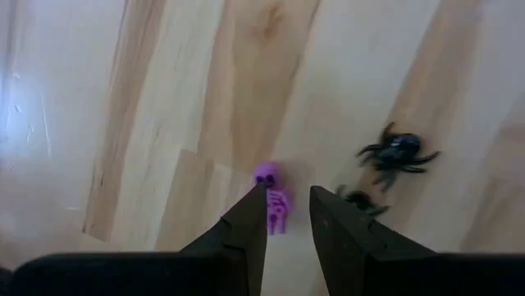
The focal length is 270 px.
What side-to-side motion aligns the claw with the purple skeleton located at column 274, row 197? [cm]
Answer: 0.6 left
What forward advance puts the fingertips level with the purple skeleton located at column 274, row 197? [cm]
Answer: 1.8
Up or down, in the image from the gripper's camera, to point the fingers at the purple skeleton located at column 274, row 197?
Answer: down
